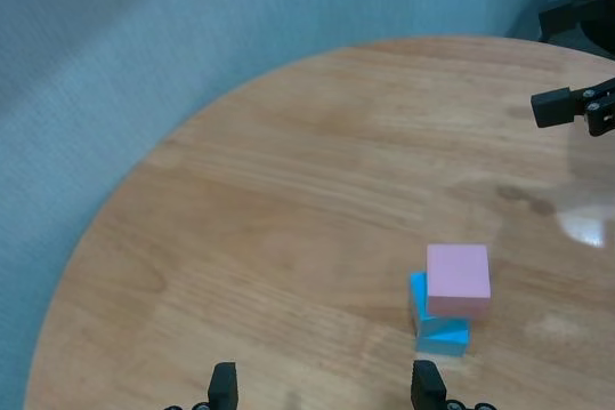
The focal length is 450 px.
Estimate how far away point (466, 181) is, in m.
0.360
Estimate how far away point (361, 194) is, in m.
0.376
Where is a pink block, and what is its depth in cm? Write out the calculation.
Pixel: (459, 288)
Edges: (458, 244), (458, 316)
Size in the image = 316 − 244 = 72 px
Actual size ≈ 4.0 cm
Depth = focal length × actual size / size in the image = 450 × 4.0 / 72 = 25.0 cm
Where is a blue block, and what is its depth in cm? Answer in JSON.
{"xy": [439, 336], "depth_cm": 27.6}
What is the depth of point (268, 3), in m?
0.480
